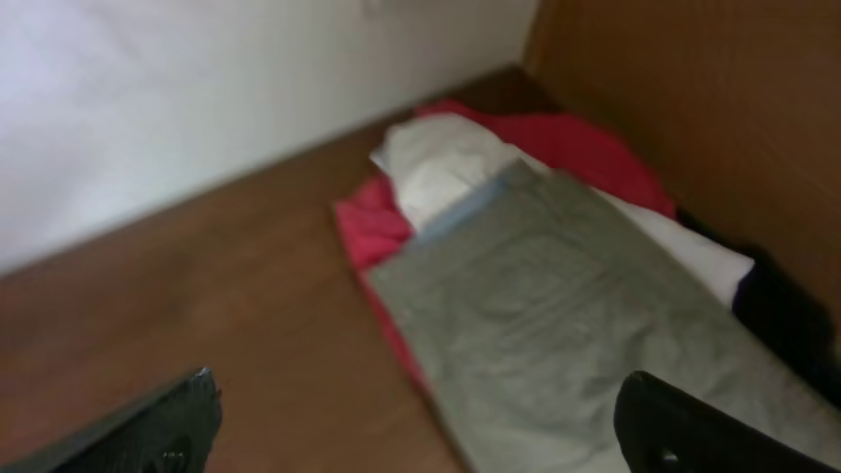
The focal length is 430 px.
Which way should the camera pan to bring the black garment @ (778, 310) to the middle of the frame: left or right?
right
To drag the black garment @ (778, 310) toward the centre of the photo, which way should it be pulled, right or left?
left
